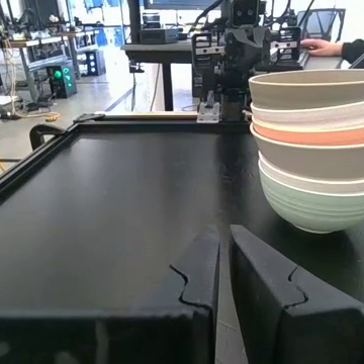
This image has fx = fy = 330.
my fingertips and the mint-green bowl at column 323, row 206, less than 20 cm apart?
no
